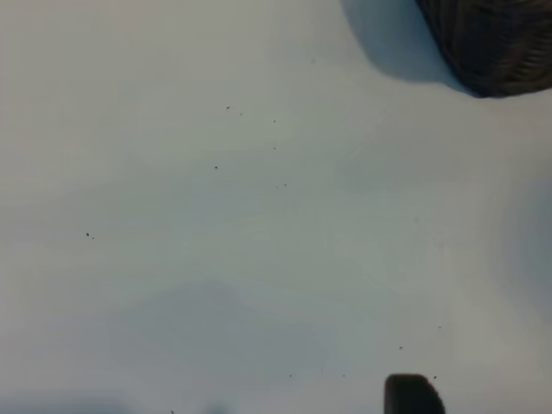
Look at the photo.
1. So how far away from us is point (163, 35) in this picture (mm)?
440 mm
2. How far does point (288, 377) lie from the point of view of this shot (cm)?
32.8 cm
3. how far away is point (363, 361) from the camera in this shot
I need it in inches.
13.1 in
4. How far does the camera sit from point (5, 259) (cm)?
35.8 cm
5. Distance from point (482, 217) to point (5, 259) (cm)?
29.7 cm
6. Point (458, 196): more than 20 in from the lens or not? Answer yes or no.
no
